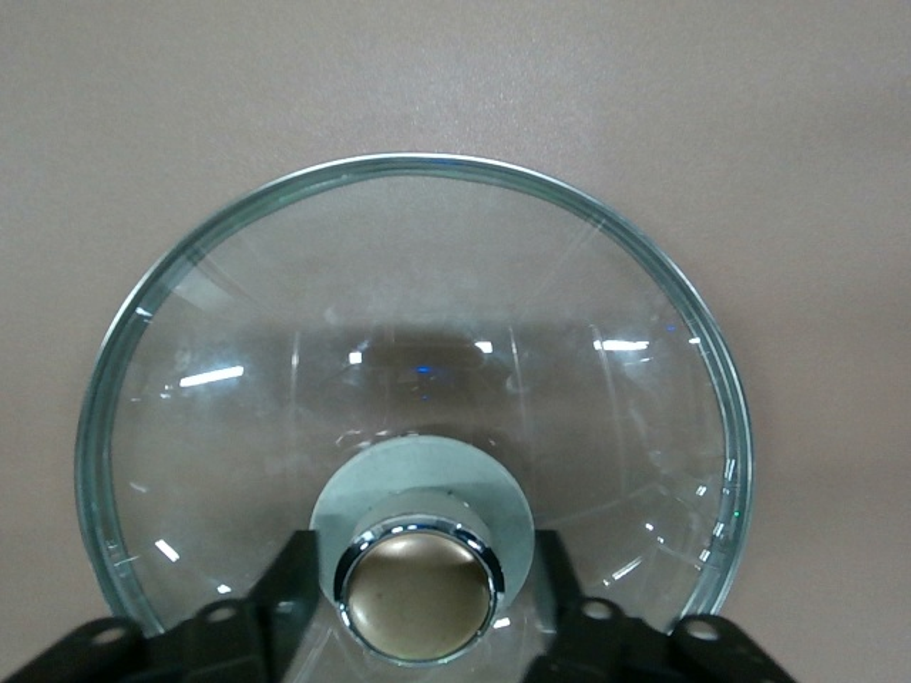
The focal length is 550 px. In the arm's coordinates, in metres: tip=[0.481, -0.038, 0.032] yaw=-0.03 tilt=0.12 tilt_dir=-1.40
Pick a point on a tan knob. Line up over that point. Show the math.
Tan knob: pixel (417, 598)
Going straight down, the gripper lands at: (425, 556)
Gap right in the image ~ -0.001 m
Gap up in the image ~ 0.003 m
Image right, in the arm's axes = (cos(yaw), sin(yaw)) = (cos(-0.03), sin(-0.03)) = (1.000, -0.030)
Image up, in the arm's axes = (-sin(yaw), cos(yaw)) = (0.030, 1.000)
Move = gap right * image right + gap up * image up = -0.001 * (1.000, -0.030) + 0.003 * (0.030, 1.000) = (-0.001, 0.003) m
Target = tip + move = (0.481, -0.038) + (-0.001, 0.003) = (0.480, -0.035) m
Distance to move = sqrt((-0.001)**2 + 0.003**2) = 0.003 m
Already lined up (within 0.02 m)? 0.003 < 0.02, so yes
